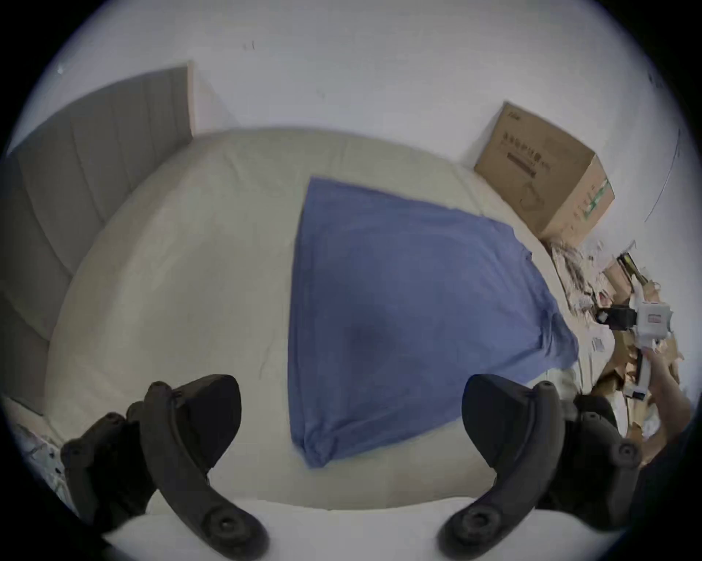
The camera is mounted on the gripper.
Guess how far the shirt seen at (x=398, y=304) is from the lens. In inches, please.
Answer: I'd estimate 11.4 in.
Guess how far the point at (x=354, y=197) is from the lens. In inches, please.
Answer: I'd estimate 17.1 in.
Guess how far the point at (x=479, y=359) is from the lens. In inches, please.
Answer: I'd estimate 10.5 in.
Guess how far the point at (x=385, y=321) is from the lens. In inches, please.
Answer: I'd estimate 10.6 in.
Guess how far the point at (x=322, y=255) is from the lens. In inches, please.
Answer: I'd estimate 12.3 in.
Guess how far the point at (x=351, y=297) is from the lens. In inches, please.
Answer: I'd estimate 11.0 in.
